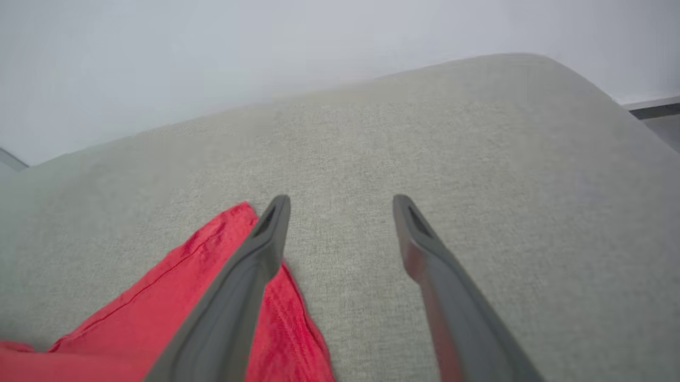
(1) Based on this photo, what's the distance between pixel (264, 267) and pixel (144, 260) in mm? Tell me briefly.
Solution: Around 237 mm, point to point.
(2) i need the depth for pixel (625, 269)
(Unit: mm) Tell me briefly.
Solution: Estimated at 162 mm.
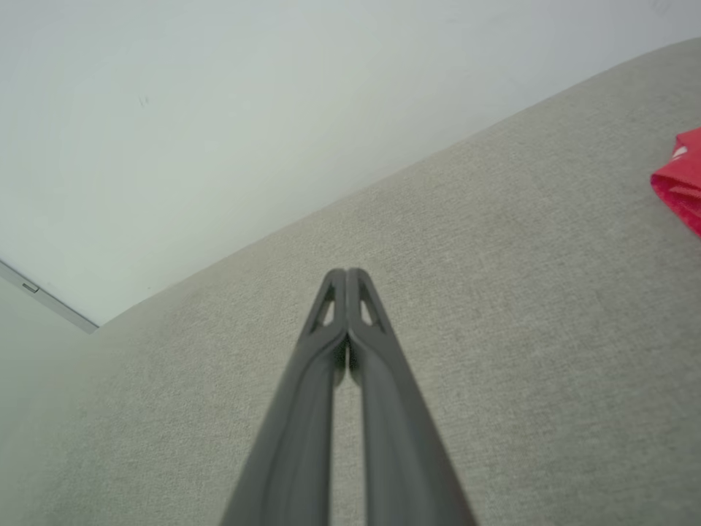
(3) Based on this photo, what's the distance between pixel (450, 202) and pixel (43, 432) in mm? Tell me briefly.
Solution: Around 585 mm, point to point.
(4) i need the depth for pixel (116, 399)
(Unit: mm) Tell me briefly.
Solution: Estimated at 403 mm.
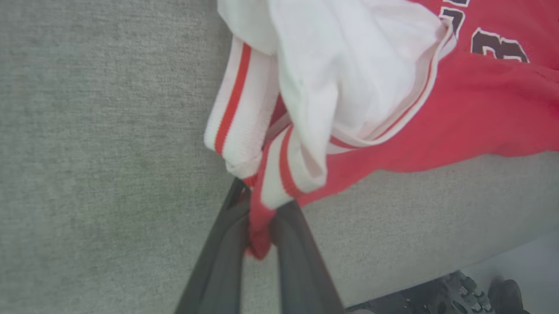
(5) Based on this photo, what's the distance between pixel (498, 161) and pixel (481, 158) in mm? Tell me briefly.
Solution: Around 24 mm, point to point.
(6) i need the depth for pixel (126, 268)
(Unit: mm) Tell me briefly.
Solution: Estimated at 120 mm.
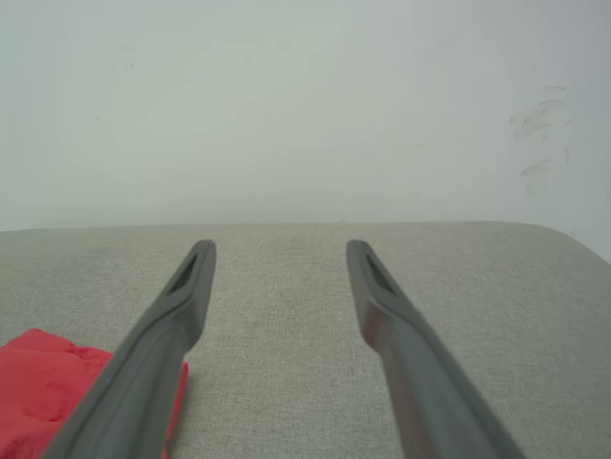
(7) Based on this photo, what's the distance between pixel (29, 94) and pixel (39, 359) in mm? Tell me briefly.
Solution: Around 664 mm, point to point.
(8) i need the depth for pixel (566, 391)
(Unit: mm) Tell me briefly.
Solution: Estimated at 269 mm.
